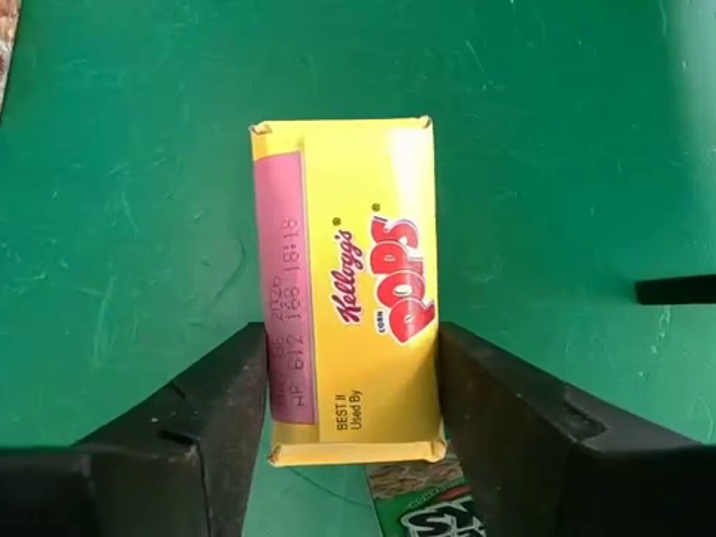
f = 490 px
Q1. Looking at the picture, what's the actual width of the yellow cereal box at pixel (343, 173) (m)? Use a full sentence.
A1. In reality, the yellow cereal box at pixel (343, 173) is 0.036 m wide.

Q2. Taking depth into account, what's the distance between the yellow cereal box at pixel (343, 173) and the green cereal box at pixel (424, 501) (m)? Use a full sentence.
A2. A straight line from the yellow cereal box at pixel (343, 173) to the green cereal box at pixel (424, 501) would be 0.119 m long.

Q3. Quick question, how long is the yellow cereal box at pixel (343, 173) (m)? Use a full sentence.
A3. The object referred to as the yellow cereal box at pixel (343, 173) is roughly 0.069 m long.

Q4. Which is closer: the green cereal box at pixel (424, 501), the yellow cereal box at pixel (343, 173)? Use a full sentence.
A4. Checking the green cereal box at pixel (424, 501) against the yellow cereal box at pixel (343, 173), the one with less depth is the yellow cereal box.

